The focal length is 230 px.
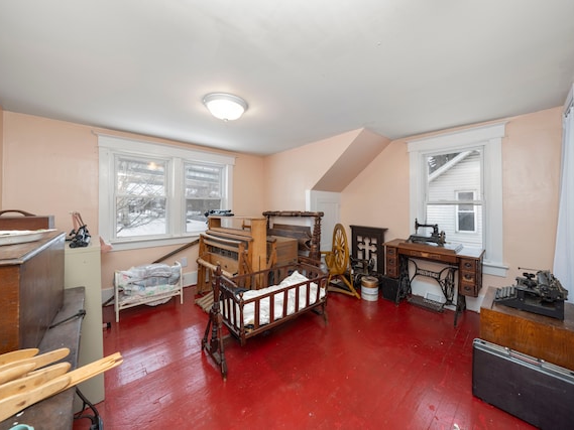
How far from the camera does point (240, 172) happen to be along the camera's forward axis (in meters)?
4.27

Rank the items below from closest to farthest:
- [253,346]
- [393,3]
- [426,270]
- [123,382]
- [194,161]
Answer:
[393,3]
[123,382]
[253,346]
[426,270]
[194,161]

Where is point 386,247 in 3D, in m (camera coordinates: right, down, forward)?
(1.34, 0.43, 3.01)

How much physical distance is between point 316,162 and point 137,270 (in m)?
2.83

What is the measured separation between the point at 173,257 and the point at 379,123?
11.4 feet

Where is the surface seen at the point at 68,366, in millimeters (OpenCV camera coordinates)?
(-688, 477, 737)

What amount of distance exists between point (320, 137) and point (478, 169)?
6.80 ft

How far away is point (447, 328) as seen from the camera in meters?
2.43

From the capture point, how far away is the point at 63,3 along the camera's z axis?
3.88ft

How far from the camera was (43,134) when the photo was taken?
266cm

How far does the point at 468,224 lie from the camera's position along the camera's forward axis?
2991 mm

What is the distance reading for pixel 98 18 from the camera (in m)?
1.27

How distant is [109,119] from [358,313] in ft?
12.2

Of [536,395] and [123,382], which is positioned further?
[123,382]

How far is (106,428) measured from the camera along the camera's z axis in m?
1.38

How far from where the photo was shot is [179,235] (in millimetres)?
3638

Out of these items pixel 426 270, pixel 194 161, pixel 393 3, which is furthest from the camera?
pixel 194 161

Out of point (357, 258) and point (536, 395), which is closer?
point (536, 395)

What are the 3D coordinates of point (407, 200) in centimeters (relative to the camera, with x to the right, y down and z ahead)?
(176, -21, 328)

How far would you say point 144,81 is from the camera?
1.87 m

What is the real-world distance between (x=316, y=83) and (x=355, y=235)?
8.60 feet

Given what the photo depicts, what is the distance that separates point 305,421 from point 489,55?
2.69 metres

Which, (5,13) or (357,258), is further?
(357,258)
